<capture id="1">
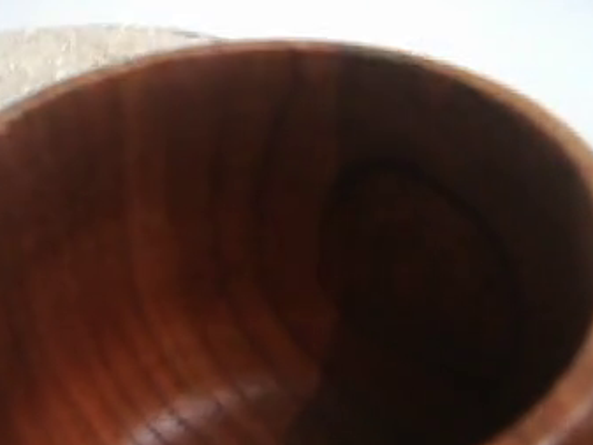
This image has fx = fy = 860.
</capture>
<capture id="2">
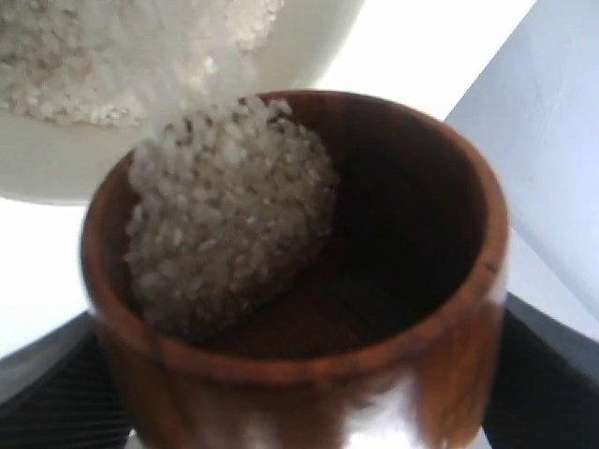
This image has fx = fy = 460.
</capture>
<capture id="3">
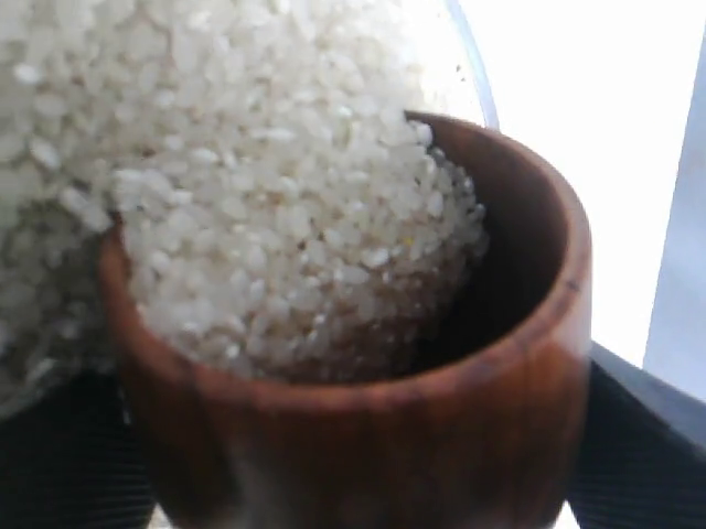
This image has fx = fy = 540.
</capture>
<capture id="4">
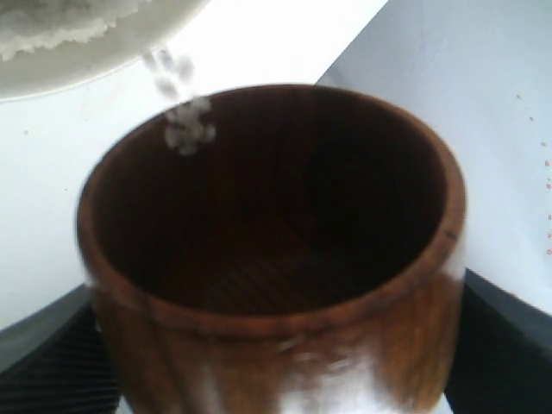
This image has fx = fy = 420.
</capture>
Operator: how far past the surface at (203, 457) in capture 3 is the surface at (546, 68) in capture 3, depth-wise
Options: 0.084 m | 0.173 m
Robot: 0.173 m
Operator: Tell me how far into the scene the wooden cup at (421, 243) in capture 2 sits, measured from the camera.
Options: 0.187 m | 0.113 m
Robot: 0.113 m
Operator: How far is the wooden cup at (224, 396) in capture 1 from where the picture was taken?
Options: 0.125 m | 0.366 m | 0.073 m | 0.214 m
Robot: 0.125 m
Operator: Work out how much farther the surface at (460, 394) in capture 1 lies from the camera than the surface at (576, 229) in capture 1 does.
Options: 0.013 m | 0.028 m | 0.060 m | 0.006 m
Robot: 0.028 m
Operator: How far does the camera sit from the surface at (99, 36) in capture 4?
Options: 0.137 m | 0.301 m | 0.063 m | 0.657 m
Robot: 0.137 m
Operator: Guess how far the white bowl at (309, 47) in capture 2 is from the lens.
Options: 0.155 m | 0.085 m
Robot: 0.155 m
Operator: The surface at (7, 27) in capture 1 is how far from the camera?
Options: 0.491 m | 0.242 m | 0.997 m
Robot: 0.491 m
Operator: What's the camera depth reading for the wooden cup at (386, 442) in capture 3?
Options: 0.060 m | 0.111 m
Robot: 0.060 m
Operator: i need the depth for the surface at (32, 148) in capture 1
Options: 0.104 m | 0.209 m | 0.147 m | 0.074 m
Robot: 0.104 m
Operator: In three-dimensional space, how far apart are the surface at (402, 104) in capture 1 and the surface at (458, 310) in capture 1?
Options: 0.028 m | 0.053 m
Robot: 0.028 m
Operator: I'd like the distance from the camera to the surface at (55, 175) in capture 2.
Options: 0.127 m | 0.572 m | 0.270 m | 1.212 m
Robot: 0.127 m
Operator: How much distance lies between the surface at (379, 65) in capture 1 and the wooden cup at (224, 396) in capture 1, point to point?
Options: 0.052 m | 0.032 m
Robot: 0.052 m
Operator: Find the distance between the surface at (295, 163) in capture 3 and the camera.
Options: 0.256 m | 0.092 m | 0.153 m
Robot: 0.092 m
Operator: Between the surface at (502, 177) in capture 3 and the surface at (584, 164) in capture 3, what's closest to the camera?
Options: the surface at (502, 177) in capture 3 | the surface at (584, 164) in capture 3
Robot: the surface at (502, 177) in capture 3
